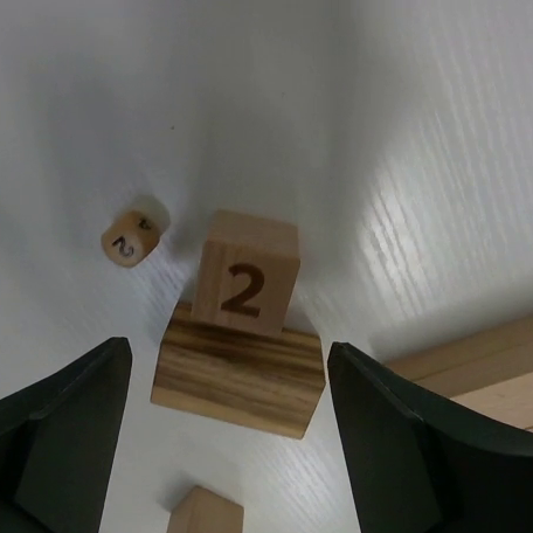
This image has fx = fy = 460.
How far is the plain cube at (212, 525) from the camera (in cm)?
23.3
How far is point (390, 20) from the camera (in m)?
0.132
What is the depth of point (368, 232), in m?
0.163
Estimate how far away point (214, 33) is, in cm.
13.8
